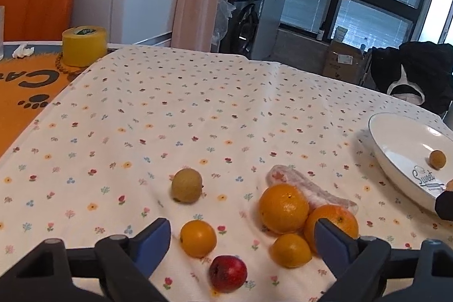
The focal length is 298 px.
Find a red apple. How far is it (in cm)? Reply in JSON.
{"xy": [227, 273], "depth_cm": 17.2}
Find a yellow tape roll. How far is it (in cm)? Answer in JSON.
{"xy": [84, 45], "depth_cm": 39.5}
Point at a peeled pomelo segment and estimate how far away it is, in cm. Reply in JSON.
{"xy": [311, 190], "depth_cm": 25.2}
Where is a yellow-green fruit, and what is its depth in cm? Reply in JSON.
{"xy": [187, 186], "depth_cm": 22.8}
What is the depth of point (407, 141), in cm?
38.9
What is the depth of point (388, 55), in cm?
115.8
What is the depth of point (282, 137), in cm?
35.0
